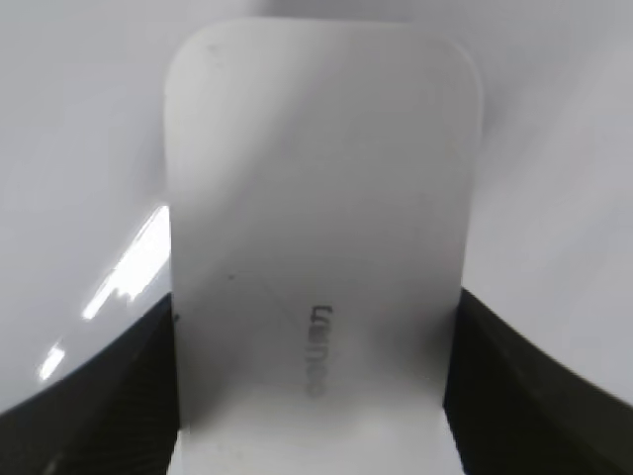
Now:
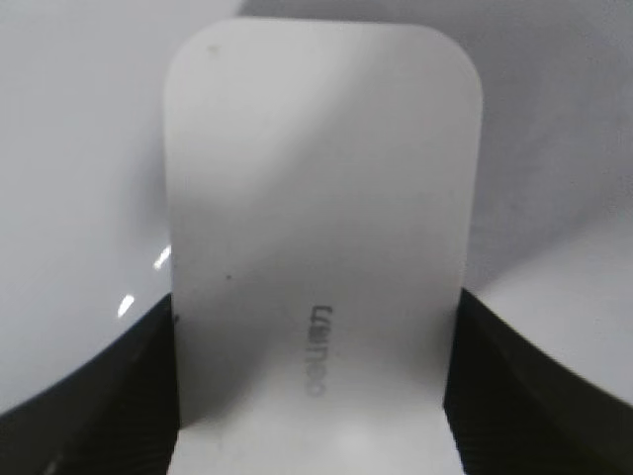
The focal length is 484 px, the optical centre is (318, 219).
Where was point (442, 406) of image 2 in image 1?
moved
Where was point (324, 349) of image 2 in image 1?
moved
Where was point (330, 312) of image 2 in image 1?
moved
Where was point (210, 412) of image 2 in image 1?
moved
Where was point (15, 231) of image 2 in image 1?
[14, 234]
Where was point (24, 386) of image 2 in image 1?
[11, 379]
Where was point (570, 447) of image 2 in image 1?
on the gripper
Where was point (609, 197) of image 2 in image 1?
[474, 186]
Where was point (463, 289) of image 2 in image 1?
on the gripper
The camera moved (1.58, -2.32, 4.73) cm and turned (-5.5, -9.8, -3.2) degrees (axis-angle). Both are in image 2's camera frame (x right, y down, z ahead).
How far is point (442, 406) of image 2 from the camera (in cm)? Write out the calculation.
Same point in image 1: it moved, so can't triangulate
Depth by eye ≈ 11.4 cm
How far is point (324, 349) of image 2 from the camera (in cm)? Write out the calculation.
Same point in image 1: it moved, so can't triangulate
Depth by eye ≈ 10.6 cm
